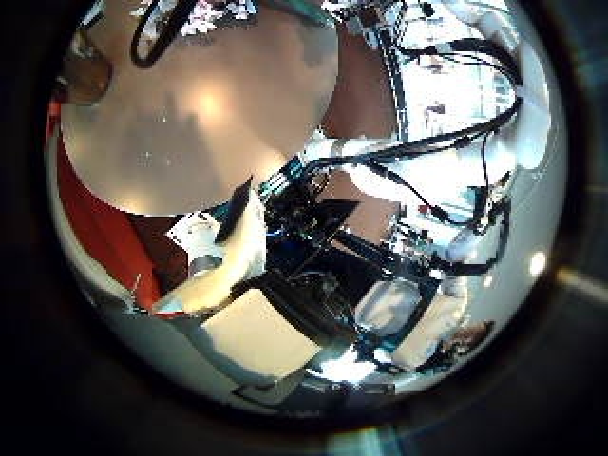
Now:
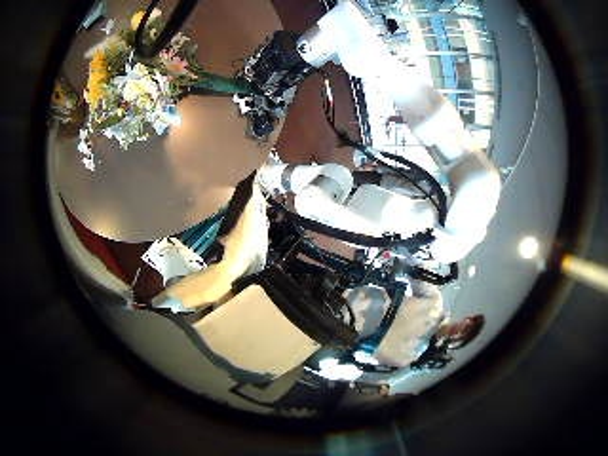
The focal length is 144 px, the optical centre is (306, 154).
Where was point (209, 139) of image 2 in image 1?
[255, 105]
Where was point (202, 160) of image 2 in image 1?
[246, 128]
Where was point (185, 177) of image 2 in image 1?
[226, 146]
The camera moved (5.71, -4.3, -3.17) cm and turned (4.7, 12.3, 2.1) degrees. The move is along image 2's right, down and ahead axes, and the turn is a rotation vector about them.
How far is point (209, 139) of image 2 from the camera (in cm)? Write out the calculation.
In image 1: (255, 105)
Lens distortion: too large to triangulate
Depth ~ 31.1 cm
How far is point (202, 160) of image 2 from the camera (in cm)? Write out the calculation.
In image 1: (246, 128)
Lens distortion: too large to triangulate
Depth ~ 29.9 cm
